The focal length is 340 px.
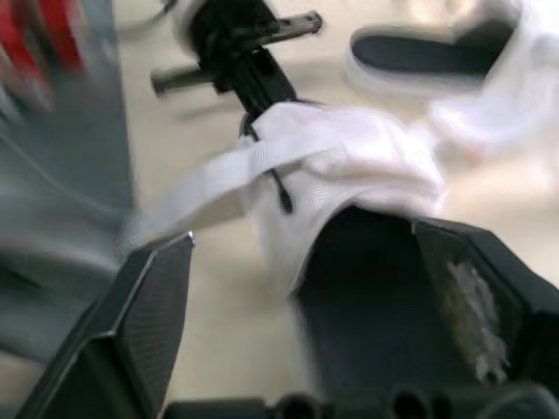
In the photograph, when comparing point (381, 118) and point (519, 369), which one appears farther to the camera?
point (381, 118)

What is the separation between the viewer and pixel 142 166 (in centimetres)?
22.2

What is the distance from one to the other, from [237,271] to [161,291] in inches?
3.95

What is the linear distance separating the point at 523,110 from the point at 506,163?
0.058 m

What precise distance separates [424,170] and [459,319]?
2.67 inches

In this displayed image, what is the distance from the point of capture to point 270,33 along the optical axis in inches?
7.77

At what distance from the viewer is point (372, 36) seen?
0.277m

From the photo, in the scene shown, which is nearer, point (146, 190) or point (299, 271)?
point (299, 271)

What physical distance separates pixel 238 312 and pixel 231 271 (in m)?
0.022

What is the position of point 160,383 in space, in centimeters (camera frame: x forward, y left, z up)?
(7.0, 2.5, -3.6)

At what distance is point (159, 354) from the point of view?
0.231 feet

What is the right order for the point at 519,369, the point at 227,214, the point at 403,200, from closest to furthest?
1. the point at 519,369
2. the point at 403,200
3. the point at 227,214

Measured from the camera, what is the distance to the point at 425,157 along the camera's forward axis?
0.438ft

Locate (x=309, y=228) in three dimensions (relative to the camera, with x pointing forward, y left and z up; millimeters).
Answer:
(127, -10, -6)

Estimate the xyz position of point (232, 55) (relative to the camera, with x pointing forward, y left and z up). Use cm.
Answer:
(20.1, 2.9, 9.2)

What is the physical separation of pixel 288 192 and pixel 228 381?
8.3 centimetres

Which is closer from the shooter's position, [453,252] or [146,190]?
[453,252]

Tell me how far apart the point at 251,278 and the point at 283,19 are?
0.510 feet

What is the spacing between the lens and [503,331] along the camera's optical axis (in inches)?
2.46

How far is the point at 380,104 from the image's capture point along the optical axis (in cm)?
25.0

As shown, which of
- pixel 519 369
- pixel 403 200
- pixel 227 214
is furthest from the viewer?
pixel 227 214

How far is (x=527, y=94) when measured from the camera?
24.2 centimetres

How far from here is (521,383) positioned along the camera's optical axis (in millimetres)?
60
